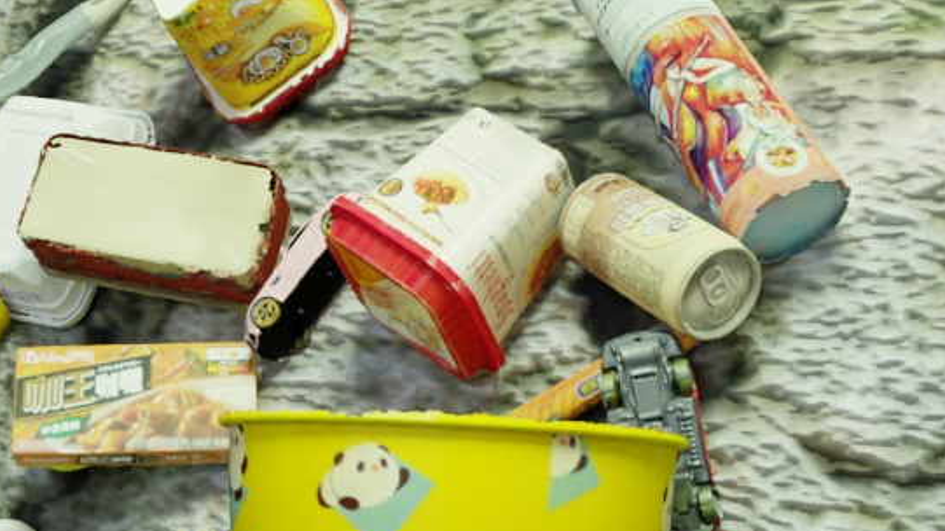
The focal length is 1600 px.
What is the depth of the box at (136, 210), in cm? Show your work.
Edges: (25, 198), (282, 243)
Physical size ≈ 17.2 cm
Size in pixels = sqrt((282 - 25)^2 + (243 - 198)^2) = 261 px
Distance = focal length * physical size / size in pixels = 1600 * 17.2 / 261 = 105.4 cm
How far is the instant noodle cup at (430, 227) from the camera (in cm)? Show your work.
Edges: (525, 131), (387, 329)
Physical size ≈ 14.3 cm
Size in pixels = sqrt((525 - 387)^2 + (329 - 131)^2) = 241 px
Distance = focal length * physical size / size in pixels = 1600 * 14.3 / 241 = 94.9 cm
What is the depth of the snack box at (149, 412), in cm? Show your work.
Edges: (13, 407), (256, 402)
Physical size ≈ 15.5 cm
Size in pixels = sqrt((256 - 13)^2 + (407 - 402)^2) = 243 px
Distance = focal length * physical size / size in pixels = 1600 * 15.5 / 243 = 102.1 cm
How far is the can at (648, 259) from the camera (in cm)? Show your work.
Edges: (573, 190), (748, 316)
Physical size ≈ 12.0 cm
Size in pixels = sqrt((748 - 573)^2 + (316 - 190)^2) = 216 px
Distance = focal length * physical size / size in pixels = 1600 * 12.0 / 216 = 88.9 cm
